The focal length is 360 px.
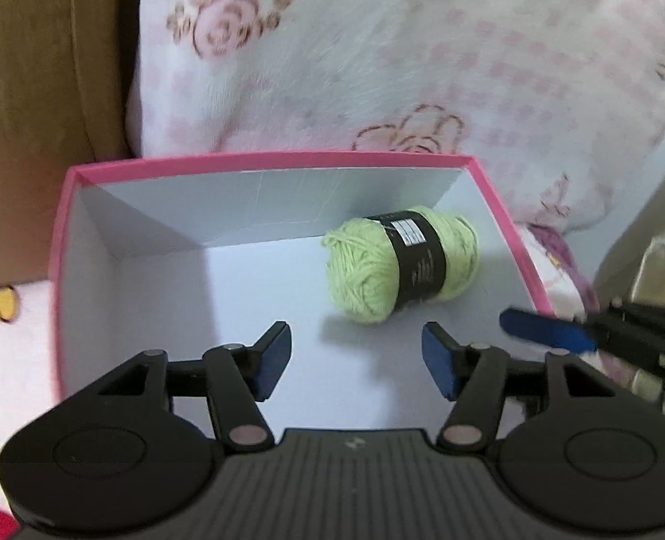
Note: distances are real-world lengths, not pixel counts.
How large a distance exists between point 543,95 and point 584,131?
0.080 metres

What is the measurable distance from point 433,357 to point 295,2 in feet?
0.547

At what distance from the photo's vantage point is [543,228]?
1.280ft

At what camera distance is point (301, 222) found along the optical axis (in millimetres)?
275

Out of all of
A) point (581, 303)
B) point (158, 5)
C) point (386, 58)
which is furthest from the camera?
point (581, 303)

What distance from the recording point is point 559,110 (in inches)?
9.46

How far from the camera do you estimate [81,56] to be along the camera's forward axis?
0.446ft

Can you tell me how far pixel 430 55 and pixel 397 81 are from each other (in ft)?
0.086

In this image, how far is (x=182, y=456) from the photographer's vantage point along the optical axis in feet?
0.183

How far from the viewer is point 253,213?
0.810 ft

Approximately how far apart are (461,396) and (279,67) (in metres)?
0.172

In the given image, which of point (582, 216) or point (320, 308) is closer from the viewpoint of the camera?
point (320, 308)

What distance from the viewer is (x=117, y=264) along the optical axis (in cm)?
24.9

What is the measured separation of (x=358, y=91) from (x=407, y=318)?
18.0cm

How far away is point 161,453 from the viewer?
0.056m

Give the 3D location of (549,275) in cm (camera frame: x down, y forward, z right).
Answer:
(1.0, 35.3, 23.9)

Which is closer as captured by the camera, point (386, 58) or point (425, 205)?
point (386, 58)

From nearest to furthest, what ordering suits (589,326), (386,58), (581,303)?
(589,326) → (386,58) → (581,303)

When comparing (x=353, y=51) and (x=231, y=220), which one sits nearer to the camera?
(x=353, y=51)

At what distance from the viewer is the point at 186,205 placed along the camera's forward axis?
8.48 inches

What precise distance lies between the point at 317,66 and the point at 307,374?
19.8 centimetres

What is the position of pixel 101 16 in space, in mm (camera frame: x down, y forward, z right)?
(-136, 135, -132)

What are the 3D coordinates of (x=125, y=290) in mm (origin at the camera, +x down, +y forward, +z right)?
(18, 244, -156)
